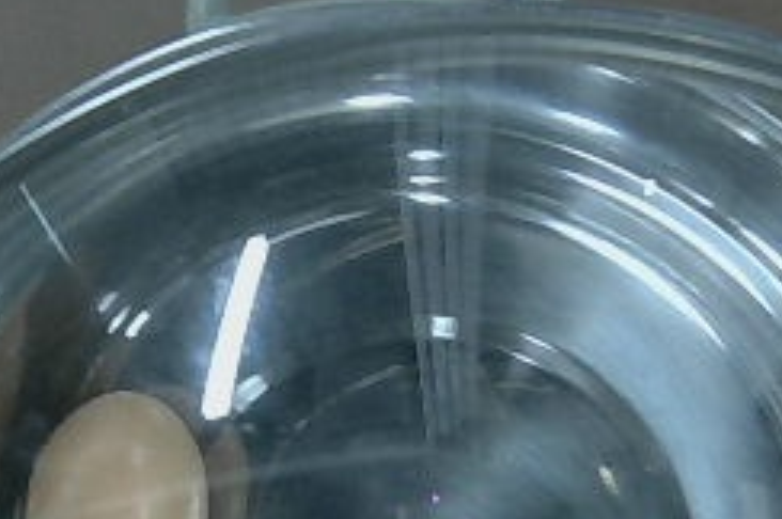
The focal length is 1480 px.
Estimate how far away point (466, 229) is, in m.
0.243
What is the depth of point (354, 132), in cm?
22.2
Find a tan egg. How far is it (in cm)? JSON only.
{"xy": [120, 485], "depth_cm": 26.9}
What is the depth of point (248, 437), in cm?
27.9
